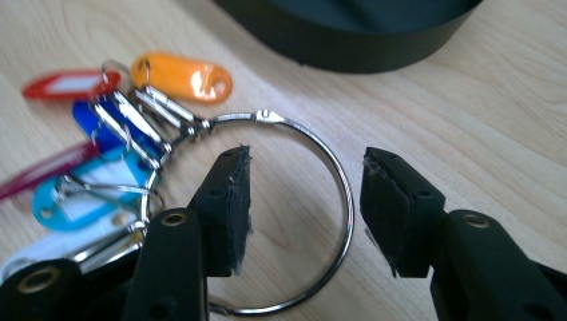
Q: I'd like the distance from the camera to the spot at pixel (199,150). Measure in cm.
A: 13.4 cm
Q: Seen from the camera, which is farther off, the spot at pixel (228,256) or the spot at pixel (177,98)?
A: the spot at pixel (177,98)
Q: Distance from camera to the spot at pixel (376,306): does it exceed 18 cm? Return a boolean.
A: false
